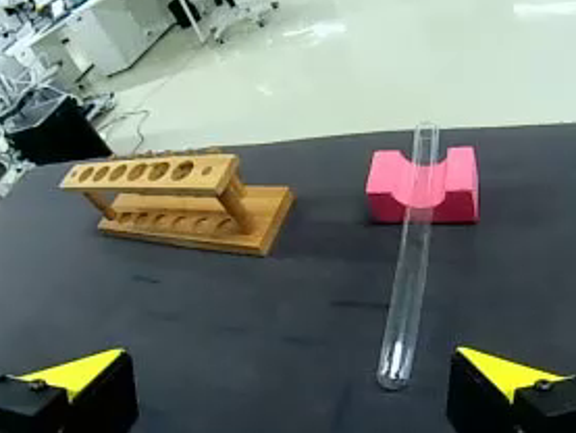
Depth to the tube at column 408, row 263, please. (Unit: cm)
Approximately 30.4 centimeters.
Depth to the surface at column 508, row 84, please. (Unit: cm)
Approximately 159.1 centimeters.
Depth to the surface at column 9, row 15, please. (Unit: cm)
Approximately 242.4 centimeters.
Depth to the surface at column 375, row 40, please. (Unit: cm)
Approximately 222.1 centimeters.
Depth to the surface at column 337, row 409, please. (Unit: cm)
Approximately 25.5 centimeters.
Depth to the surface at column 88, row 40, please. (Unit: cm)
Approximately 344.5 centimeters.
